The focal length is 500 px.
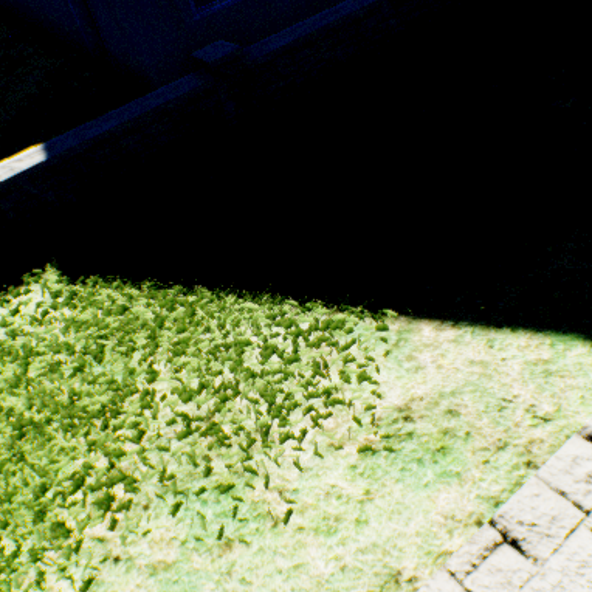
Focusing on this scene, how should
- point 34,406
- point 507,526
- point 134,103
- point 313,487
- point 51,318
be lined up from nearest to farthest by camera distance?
point 507,526, point 313,487, point 34,406, point 51,318, point 134,103

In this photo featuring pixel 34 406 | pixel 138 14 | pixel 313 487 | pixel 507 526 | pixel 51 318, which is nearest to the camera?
pixel 507 526

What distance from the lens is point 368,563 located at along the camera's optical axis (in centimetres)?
262

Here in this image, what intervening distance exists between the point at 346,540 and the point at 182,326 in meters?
2.04

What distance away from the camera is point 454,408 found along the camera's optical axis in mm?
3159

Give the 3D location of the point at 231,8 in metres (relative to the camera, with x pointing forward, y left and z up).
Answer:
(7.43, 0.98, 4.30)

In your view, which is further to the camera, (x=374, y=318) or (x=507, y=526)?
(x=374, y=318)

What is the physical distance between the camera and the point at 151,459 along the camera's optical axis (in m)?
3.25

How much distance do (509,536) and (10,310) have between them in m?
4.38

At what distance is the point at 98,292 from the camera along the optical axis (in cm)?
451

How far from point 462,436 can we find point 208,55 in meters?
4.74

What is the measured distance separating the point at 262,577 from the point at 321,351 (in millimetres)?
1496

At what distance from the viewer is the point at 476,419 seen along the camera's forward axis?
3.09 meters

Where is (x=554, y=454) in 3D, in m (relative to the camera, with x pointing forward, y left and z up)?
(2.86, -1.46, -0.90)

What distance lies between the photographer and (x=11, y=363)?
408cm

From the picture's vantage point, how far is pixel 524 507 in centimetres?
269

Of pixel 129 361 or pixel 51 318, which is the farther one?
pixel 51 318

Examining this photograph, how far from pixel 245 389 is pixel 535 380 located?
191 centimetres

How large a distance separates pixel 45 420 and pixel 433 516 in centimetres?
272

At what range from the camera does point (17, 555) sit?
291cm

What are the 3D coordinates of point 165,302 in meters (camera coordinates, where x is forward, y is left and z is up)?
(4.20, 1.13, -0.06)

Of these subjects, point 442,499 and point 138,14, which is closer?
point 442,499

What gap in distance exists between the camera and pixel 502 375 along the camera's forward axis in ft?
10.7
